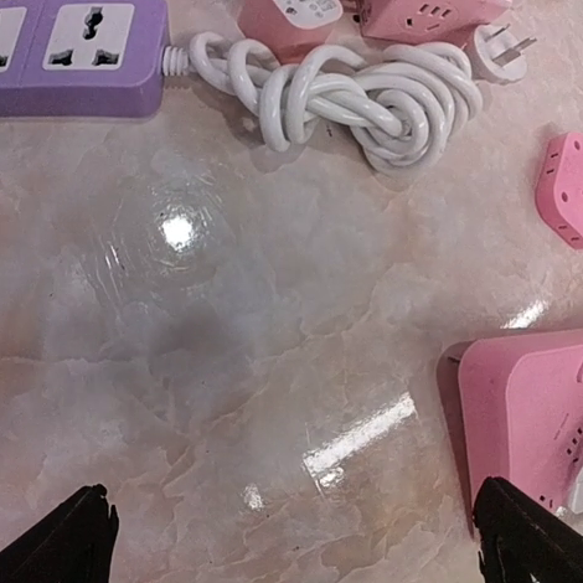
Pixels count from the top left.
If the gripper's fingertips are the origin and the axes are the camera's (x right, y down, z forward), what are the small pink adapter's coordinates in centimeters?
(17.1, -11.3, 12.1)
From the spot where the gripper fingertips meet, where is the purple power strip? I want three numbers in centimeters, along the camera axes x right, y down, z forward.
(-10.8, -14.9, 4.3)
